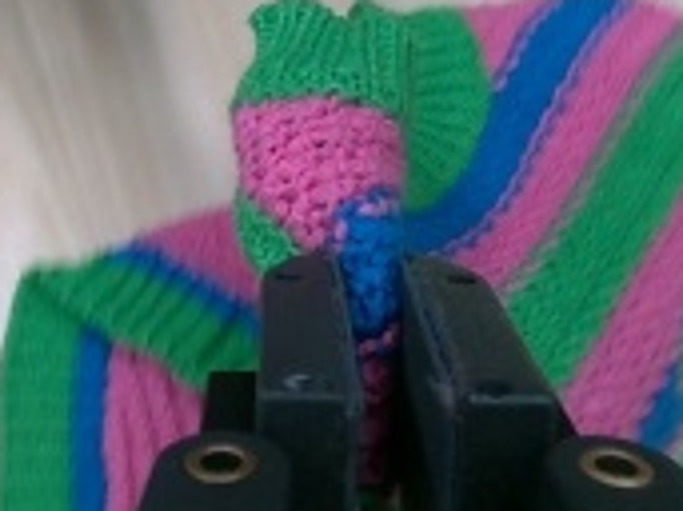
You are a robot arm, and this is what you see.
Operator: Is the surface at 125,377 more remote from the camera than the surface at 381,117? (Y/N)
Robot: Y
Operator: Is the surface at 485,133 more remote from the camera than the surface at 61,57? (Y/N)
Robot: N
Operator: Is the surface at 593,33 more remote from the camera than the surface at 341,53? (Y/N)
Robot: Y
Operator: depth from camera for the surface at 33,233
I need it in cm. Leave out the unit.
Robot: 21.1
